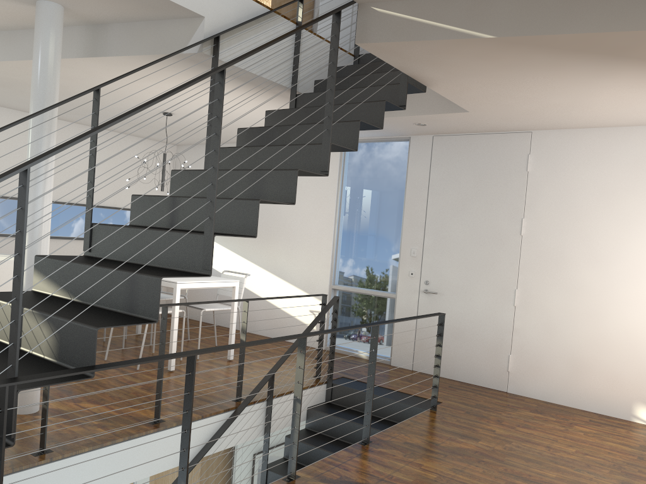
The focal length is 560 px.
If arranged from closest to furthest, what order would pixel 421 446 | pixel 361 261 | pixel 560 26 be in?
pixel 560 26 → pixel 421 446 → pixel 361 261

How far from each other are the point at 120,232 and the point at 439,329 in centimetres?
236

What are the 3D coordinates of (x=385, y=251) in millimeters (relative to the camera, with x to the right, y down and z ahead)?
(618, -48, 5504)

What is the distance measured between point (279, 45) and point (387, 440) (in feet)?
8.67

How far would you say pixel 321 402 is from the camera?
4566 millimetres

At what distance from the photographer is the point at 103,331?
19.3ft

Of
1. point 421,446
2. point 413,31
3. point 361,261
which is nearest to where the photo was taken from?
point 413,31

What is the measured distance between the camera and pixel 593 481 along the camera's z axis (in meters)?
3.00

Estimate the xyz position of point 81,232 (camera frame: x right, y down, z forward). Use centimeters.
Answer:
(-277, -28, 642)

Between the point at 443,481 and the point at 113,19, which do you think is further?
the point at 113,19

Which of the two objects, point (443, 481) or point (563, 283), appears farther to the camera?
point (563, 283)

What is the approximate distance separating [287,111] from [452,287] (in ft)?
7.59

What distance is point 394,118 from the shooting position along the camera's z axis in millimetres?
4606

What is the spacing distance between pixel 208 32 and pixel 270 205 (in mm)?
3118

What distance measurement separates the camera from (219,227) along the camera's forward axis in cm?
257

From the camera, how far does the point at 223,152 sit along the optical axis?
3264 millimetres

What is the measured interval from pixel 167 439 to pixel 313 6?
3.18 m

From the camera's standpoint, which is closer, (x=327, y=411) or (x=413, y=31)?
(x=413, y=31)

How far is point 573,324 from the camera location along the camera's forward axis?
441 centimetres

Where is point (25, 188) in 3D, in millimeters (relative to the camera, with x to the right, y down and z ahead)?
(-868, -200, 1633)

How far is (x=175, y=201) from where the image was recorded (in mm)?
2754

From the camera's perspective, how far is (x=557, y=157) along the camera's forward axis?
14.8 ft

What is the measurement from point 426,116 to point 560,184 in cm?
121
